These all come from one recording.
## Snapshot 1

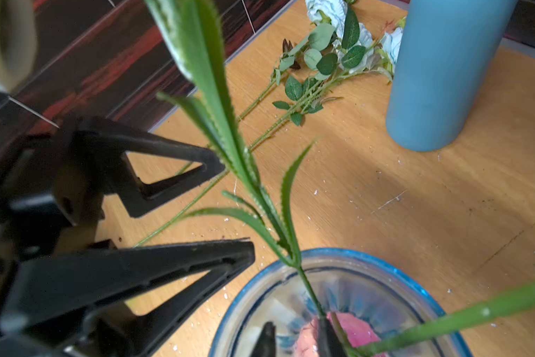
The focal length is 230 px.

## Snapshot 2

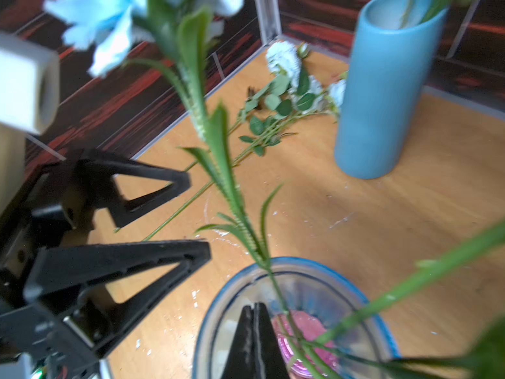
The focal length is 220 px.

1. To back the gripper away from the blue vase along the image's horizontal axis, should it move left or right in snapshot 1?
left
